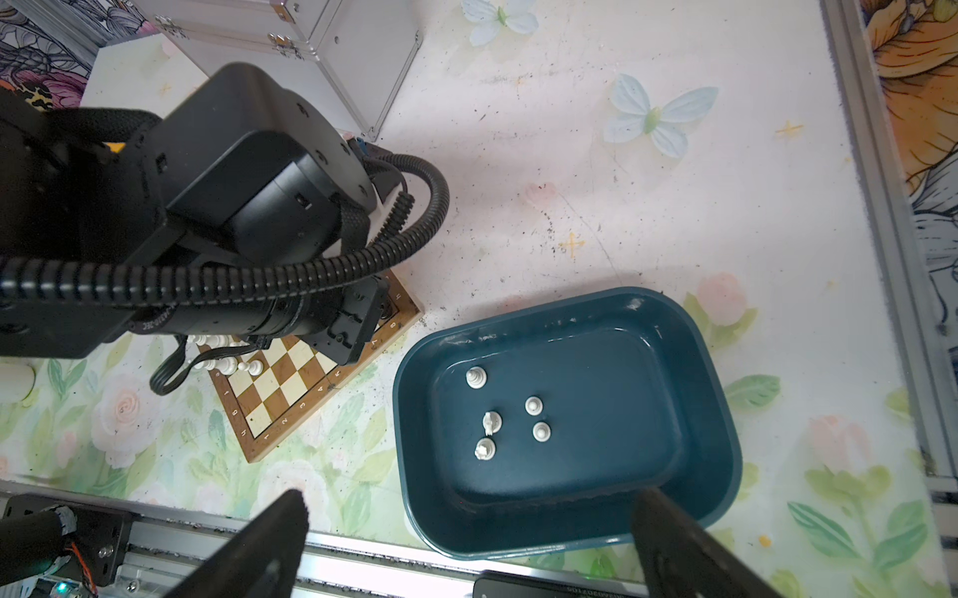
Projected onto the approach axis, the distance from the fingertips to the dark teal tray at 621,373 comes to 19.0 centimeters.
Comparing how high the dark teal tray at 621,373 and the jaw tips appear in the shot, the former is higher.
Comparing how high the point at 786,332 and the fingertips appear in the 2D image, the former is higher.
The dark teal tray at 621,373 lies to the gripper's right.
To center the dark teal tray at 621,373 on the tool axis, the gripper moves 14.3 centimeters to the right and 9.5 centimeters down.
